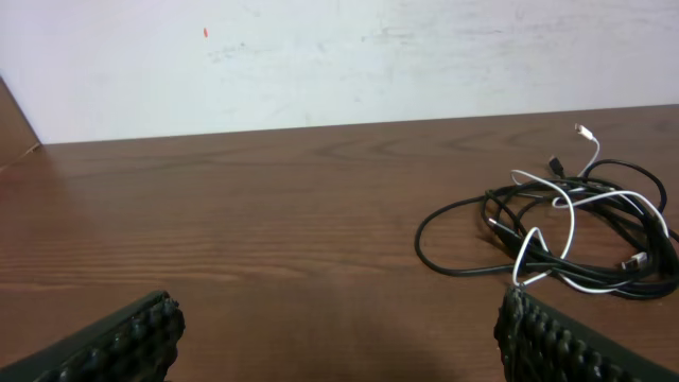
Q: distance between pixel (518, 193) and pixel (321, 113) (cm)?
34.3 cm

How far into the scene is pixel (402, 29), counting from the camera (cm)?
53.1 cm

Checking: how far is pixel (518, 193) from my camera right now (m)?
0.405 m

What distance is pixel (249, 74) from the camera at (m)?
0.563 m

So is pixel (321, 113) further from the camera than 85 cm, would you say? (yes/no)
no

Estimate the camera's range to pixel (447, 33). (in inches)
21.1 in

